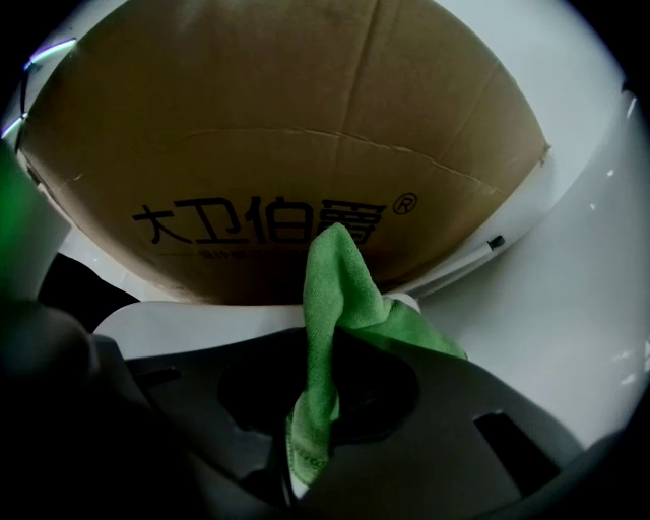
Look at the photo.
Less than 8 cm from the camera: is that where the cloth at (331, 295) is?
Options: Yes | No
No
How far is the point at (373, 216) to the point at (391, 237)?
Options: 5.9 cm | 2.9 cm
5.9 cm
What distance is the point at (285, 318) from the camera at?
Options: 12.1 cm | 51.3 cm | 24.9 cm
12.1 cm
Camera distance of the point at (391, 237)?
Options: 5.6 cm | 2.8 cm | 11.1 cm | 22.1 cm
22.1 cm
